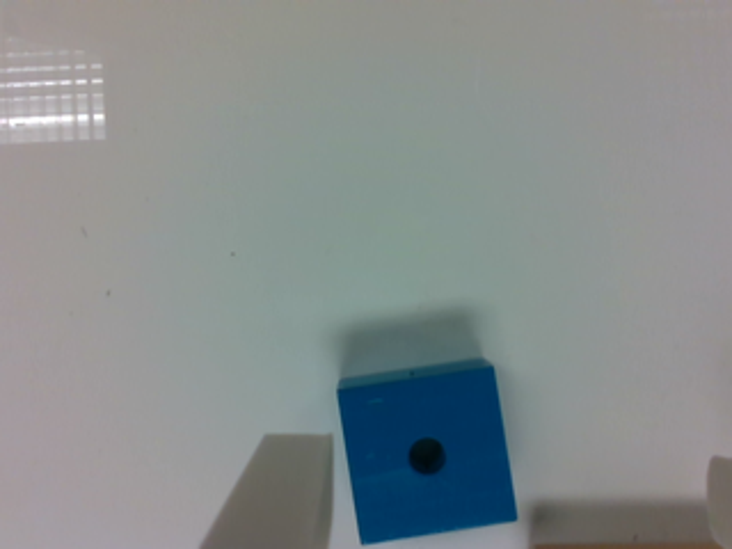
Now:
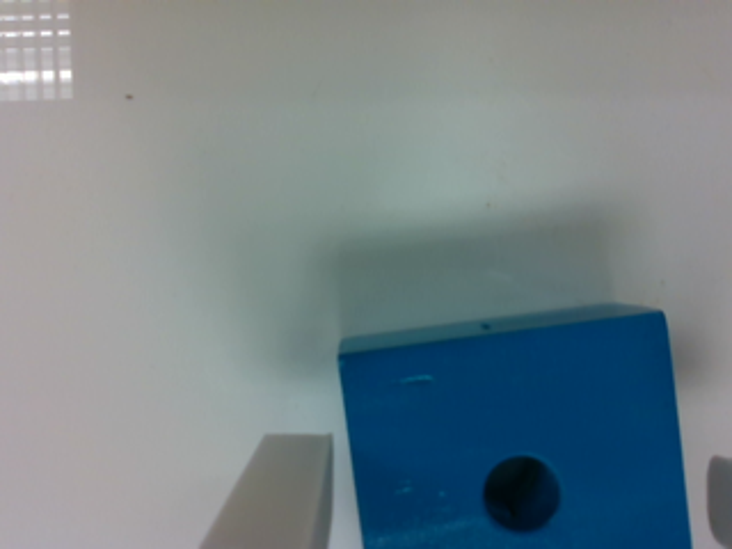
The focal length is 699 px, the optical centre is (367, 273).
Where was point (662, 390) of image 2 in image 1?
[493, 404]
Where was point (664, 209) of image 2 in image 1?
[506, 308]
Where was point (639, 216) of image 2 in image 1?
[493, 312]
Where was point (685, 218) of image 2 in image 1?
[517, 312]
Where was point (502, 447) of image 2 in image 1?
[417, 433]
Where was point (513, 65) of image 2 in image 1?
[425, 235]
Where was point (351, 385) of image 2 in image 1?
[343, 405]
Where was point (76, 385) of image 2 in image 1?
[200, 407]
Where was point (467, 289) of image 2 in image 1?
[405, 352]
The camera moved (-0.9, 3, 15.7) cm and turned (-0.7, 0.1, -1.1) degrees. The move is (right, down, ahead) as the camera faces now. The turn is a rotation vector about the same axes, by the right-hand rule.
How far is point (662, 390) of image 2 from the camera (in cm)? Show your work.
In image 1: (493, 404)
Lens distortion: small
Without the rotation = (493, 404) rotated by (0.7, -0.1, 1.1) degrees = (489, 398)
Disparity in x = 489 − 662 = -173 px
Pixels from centre = 489 − 367 = 122 px
Depth = (focal length × move right − pixels from centre × move ahead) ÷ disparity = (699 × (-0.9) − 122 × 15.7) ÷ (-173) = (-629.1 − 1915.4) ÷ (-173) = -2544.5 ÷ (-173) = 14.7 cm
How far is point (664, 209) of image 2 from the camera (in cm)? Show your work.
In image 1: (506, 308)
Lens distortion: small
Without the rotation = (506, 308) rotated by (0.7, -0.1, 1.1) degrees = (504, 302)
Disparity in x = 504 − 664 = -160 px
Pixels from centre = 504 − 367 = 137 px
Depth = (focal length × move right − pixels from centre × move ahead) ÷ disparity = (699 × (-0.9) − 137 × 15.7) ÷ (-160) = (-629.1 − 2150.9) ÷ (-160) = -2780 ÷ (-160) = 17.4 cm
